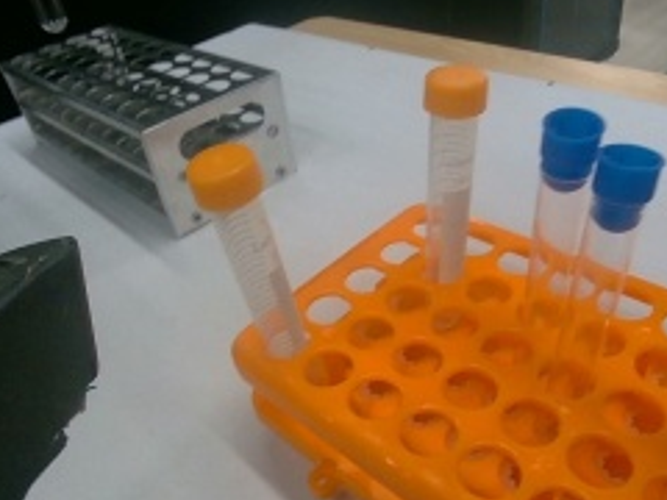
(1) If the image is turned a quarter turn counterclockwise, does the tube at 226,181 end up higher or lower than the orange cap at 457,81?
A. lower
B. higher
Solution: A
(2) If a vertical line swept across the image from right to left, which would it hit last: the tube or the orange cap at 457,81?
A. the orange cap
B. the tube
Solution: B
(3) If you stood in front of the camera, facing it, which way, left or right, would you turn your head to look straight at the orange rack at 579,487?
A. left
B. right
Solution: A
